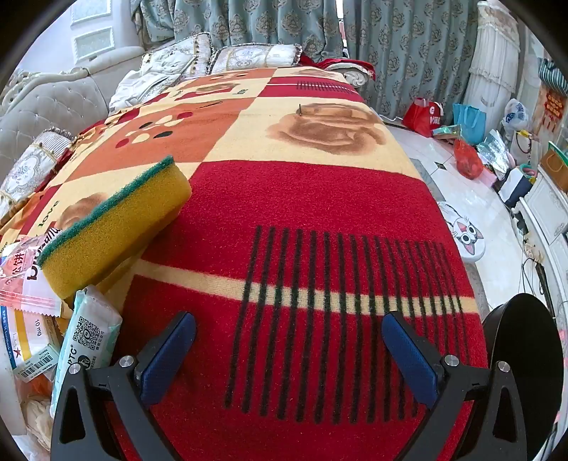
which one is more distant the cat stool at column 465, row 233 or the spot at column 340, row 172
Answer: The cat stool at column 465, row 233.
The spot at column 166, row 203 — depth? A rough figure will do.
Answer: Approx. 10 centimetres.
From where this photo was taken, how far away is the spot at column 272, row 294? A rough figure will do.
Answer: Approx. 12 centimetres.
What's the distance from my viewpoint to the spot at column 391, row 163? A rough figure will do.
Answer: Approx. 20 centimetres.
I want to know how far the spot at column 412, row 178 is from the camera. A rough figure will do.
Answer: Approx. 19 centimetres.
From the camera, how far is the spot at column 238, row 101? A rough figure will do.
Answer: Approx. 34 centimetres.
